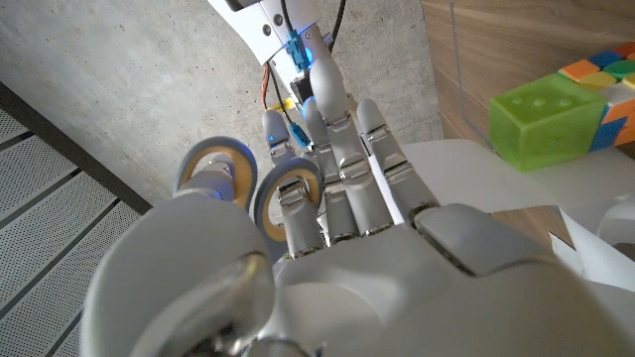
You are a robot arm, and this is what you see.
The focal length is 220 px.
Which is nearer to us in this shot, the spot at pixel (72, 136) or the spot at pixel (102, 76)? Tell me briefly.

The spot at pixel (102, 76), I think.

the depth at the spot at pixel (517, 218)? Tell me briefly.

Around 50.9 centimetres.

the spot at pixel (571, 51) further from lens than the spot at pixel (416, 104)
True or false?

False.

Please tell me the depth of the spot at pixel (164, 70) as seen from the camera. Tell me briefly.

Close to 83.6 centimetres.

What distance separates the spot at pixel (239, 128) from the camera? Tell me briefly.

Roughly 95.4 centimetres.

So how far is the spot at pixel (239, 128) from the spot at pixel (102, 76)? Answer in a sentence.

I'd say 54.5 centimetres.

